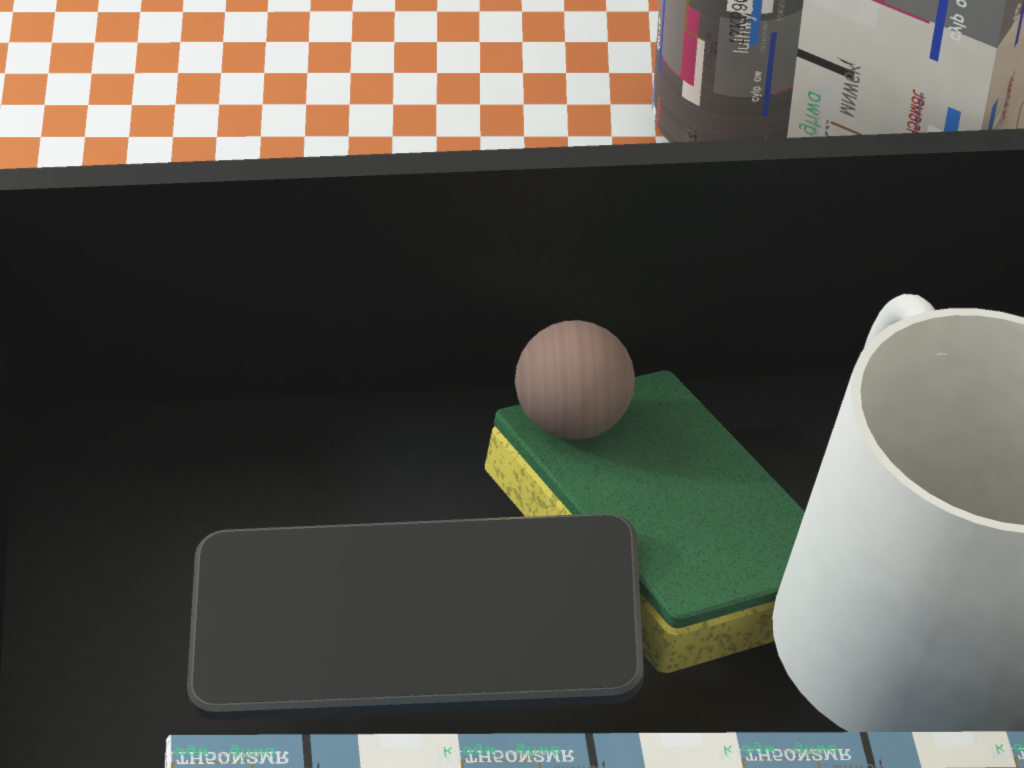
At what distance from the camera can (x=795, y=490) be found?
3.477 ft

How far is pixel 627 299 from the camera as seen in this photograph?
3.450ft

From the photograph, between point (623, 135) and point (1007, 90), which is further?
point (623, 135)

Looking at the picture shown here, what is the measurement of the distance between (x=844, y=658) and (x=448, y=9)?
39.7cm

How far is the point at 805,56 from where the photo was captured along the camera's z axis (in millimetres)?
1037

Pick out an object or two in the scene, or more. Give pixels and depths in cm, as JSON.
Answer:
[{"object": "sponge", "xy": [675, 511], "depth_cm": 99.0}, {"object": "ball", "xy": [574, 380], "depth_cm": 98.5}]

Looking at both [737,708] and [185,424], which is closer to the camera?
[737,708]

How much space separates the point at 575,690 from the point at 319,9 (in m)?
0.38

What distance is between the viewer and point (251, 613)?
95.4 centimetres

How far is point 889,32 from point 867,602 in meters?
0.21

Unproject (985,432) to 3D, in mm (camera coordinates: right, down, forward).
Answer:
(150, 15, 950)

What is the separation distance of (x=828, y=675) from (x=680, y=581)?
0.06 metres

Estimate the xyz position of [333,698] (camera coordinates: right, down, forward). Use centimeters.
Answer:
(-5.5, 9.7, 93.3)

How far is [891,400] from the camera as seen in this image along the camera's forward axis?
93.4 cm

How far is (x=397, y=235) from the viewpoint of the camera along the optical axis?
1017 millimetres

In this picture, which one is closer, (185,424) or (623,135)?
(185,424)

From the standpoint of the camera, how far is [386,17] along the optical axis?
1.21 metres

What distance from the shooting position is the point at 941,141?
3.295 feet
